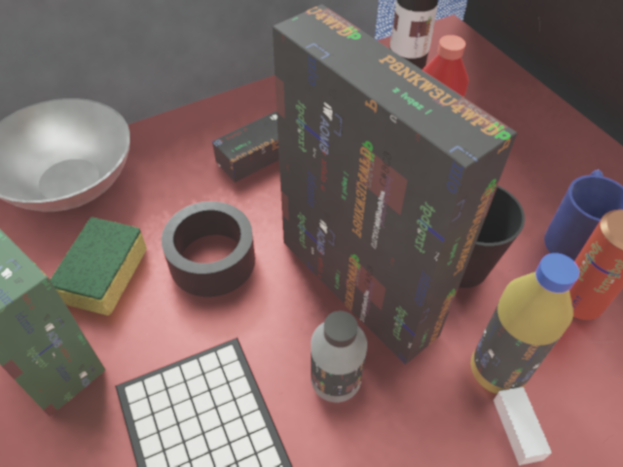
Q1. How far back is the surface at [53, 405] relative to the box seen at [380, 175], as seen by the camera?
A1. 105 millimeters

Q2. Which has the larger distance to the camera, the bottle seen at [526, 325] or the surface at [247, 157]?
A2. the surface at [247, 157]

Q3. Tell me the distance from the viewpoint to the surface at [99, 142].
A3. 787 millimeters

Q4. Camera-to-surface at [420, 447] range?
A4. 559 millimeters

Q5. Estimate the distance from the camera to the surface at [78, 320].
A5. 641 millimeters

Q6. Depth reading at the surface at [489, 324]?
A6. 553 millimeters

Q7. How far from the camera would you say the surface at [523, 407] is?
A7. 559 millimeters

